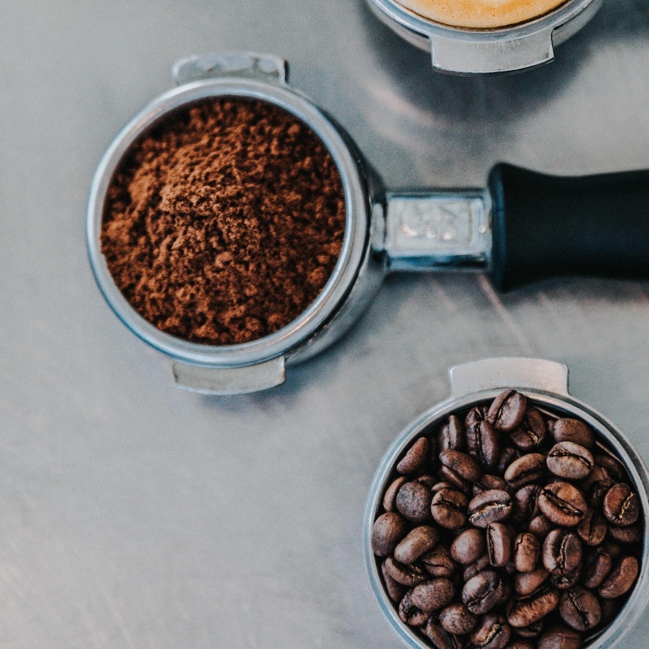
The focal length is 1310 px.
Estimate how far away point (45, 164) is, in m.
0.35
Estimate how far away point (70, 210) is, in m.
0.35
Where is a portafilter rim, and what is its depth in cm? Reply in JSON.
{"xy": [608, 632], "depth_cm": 29.3}
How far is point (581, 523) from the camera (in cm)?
29.0
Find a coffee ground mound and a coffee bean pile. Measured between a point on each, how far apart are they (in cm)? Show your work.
Coffee ground mound: at (224, 221), depth ≈ 29.9 cm
Coffee bean pile: at (510, 535), depth ≈ 28.8 cm
Offset across the image ≈ 9.4 cm
Depth offset = 29.9 − 28.8 = 1.1 cm
Straight-line distance = √(offset across the image² + depth offset²) = √(9.4² + 1.1²) = 9.5 cm
